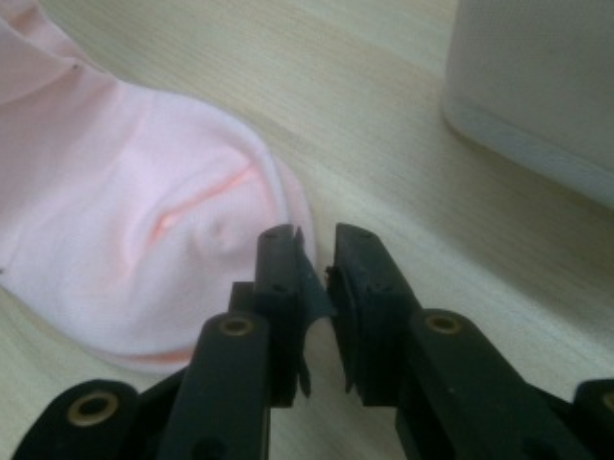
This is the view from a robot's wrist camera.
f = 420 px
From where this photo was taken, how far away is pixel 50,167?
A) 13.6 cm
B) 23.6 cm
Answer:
A)
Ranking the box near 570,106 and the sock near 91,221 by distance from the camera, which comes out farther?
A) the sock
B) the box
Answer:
A)
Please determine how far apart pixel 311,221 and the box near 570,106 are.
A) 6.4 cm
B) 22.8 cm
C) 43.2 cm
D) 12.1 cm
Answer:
A)
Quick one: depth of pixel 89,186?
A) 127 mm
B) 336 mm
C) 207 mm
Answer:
A)
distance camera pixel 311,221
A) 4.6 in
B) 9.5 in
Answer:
A)
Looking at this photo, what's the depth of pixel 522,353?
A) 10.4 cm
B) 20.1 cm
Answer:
A)
